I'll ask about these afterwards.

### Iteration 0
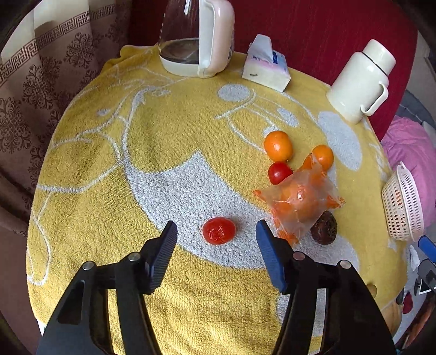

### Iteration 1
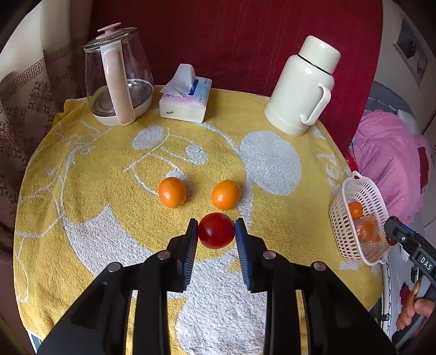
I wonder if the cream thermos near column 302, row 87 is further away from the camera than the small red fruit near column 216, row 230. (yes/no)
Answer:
Yes.
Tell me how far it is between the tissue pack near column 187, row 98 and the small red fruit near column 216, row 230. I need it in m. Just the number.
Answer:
0.265
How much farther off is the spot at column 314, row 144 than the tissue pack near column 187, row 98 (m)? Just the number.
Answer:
0.083
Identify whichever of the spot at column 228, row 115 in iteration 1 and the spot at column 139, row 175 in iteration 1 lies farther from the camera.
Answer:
spot at column 228, row 115 in iteration 1
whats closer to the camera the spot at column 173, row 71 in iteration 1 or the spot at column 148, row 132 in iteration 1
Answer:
spot at column 148, row 132 in iteration 1
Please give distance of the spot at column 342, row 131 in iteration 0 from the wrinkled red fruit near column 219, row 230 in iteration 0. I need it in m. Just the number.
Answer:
0.335
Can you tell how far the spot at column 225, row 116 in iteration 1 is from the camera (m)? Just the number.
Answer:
0.361
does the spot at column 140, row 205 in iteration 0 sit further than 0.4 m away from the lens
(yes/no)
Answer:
No.
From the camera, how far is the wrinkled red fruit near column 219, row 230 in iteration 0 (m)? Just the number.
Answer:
0.141
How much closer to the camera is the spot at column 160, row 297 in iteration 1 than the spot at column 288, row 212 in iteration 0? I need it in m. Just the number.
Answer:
0.102
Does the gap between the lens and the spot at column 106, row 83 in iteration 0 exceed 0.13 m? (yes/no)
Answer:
Yes.
